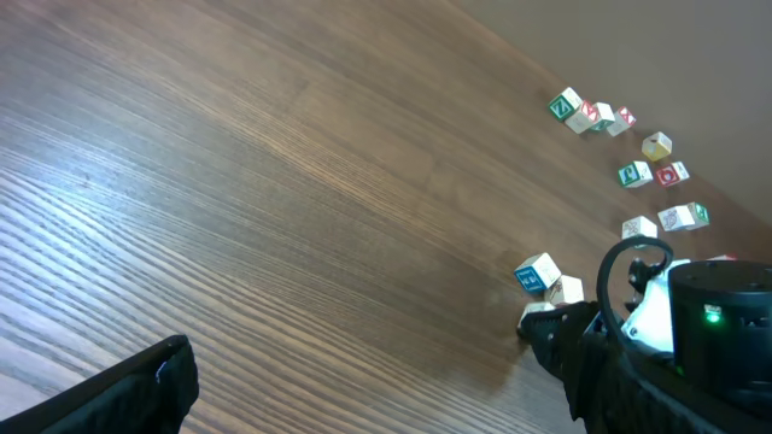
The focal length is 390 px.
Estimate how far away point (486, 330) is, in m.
0.39
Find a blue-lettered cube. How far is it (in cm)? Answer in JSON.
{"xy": [537, 273], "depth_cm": 40.4}
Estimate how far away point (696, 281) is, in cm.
20.8
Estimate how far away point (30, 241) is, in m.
0.27
